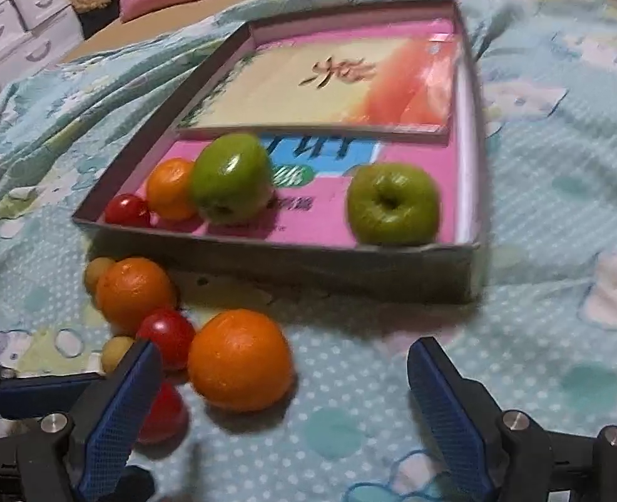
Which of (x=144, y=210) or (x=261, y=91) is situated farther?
(x=261, y=91)

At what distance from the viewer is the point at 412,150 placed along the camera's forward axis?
0.680ft

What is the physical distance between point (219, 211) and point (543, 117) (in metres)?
0.201

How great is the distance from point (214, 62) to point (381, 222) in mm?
279

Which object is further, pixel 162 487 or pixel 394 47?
pixel 394 47

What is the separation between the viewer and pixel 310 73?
27.7 cm

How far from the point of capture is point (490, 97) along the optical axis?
0.733 feet

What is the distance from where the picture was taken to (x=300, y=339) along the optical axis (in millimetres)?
157

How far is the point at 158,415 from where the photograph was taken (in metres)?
0.128

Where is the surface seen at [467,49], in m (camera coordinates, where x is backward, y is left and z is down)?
(-0.227, -0.113, -0.139)

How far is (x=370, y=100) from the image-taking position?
0.764 feet

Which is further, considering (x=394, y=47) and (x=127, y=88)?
(x=127, y=88)

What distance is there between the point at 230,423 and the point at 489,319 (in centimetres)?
10.7

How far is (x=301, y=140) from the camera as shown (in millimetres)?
238

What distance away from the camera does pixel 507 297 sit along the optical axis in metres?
0.140

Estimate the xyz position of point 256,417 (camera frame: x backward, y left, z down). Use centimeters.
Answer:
(-13.5, 1.9, 6.3)

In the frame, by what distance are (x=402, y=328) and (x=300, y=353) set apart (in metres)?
0.042

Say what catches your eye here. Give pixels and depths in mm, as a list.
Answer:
- grey cardboard tray (292,262): 155 mm
